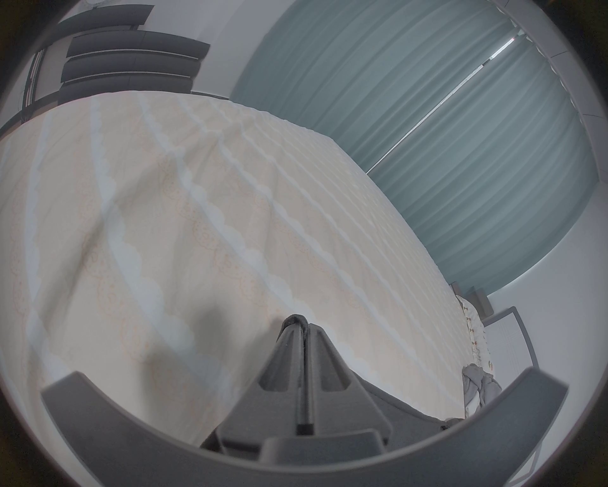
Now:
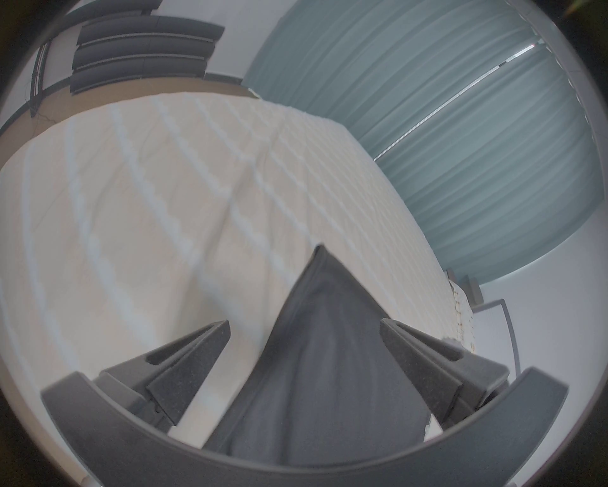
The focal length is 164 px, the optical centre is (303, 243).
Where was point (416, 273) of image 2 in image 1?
[429, 297]
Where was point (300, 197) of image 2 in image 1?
[259, 207]
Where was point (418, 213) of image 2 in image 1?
[417, 225]
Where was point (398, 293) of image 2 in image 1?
[416, 334]
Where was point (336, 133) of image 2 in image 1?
[322, 143]
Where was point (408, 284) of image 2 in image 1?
[424, 315]
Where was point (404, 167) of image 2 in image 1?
[398, 178]
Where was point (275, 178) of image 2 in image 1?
[217, 178]
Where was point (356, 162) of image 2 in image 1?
[346, 171]
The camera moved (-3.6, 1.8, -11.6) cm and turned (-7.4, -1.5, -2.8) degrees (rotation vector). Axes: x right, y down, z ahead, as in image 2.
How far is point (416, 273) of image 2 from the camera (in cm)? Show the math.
Match in image 1: (429, 297)
Lens distortion: too large to triangulate
Estimated depth: about 53.4 cm
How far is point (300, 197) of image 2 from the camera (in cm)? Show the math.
Match in image 1: (259, 207)
Lens distortion: small
Corrected for the turn = (259, 207) rotated by (7.4, 1.5, 2.8) degrees = (264, 182)
Parallax in x = 264 - 300 = -36 px
Pixels from centre = 264 - 303 = -39 px
Depth = (focal length * move right - pixels from centre * move ahead) / parallax = (164 * (-3.6) - (-39) * (-11.6)) / (-36) = (-590.4 - 452.4) / (-36) = -1042.8 / (-36) = 29.0 cm
